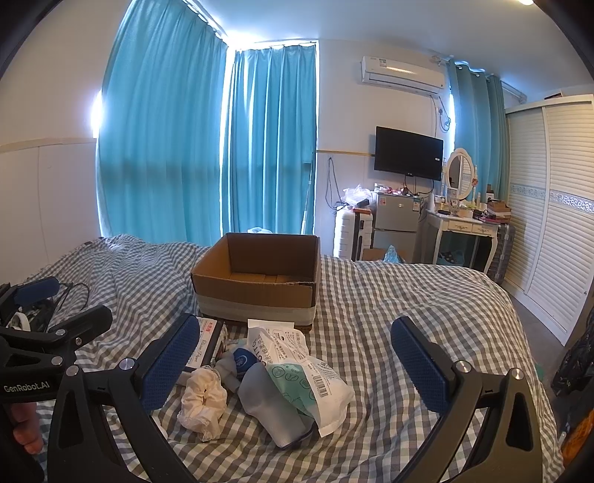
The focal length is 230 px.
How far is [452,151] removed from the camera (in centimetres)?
174.8

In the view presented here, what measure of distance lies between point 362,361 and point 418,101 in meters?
2.409

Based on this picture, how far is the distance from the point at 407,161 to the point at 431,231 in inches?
27.11

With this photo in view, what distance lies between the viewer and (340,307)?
46.7 cm

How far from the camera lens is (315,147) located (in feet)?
6.952

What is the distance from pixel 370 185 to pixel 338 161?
15.04 inches

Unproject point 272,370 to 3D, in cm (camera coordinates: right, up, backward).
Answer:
(-2.6, -12.8, -22.0)

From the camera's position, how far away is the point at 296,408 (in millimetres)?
228

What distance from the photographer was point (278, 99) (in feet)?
6.416

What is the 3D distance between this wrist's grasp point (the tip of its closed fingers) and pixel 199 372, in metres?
0.201

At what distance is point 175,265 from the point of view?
59.5cm

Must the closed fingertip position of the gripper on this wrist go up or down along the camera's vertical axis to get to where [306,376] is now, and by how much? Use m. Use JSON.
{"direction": "down", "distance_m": 0.095}

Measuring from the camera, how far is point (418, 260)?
2005 mm

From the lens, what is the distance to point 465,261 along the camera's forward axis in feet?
6.420

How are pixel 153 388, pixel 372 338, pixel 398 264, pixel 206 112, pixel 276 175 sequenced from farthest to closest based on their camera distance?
pixel 276 175 > pixel 206 112 > pixel 398 264 > pixel 372 338 > pixel 153 388

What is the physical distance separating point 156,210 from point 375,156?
1883mm

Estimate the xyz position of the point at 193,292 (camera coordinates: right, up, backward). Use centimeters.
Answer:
(-24.1, -9.9, -49.3)

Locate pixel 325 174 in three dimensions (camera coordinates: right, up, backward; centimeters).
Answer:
(27.0, 71.4, -210.0)

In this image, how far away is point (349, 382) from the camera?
11.80 inches

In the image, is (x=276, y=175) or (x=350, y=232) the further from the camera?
(x=276, y=175)

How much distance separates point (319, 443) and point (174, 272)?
0.523m

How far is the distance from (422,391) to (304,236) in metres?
0.451

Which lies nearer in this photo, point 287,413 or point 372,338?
point 287,413

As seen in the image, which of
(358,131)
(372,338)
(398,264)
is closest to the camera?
(372,338)

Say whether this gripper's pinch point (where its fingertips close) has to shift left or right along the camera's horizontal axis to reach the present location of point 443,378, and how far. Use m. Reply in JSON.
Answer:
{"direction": "right", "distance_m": 0.049}

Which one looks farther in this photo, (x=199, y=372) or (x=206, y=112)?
(x=206, y=112)

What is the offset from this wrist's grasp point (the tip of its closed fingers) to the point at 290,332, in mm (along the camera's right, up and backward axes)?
(-10, -80, -182)
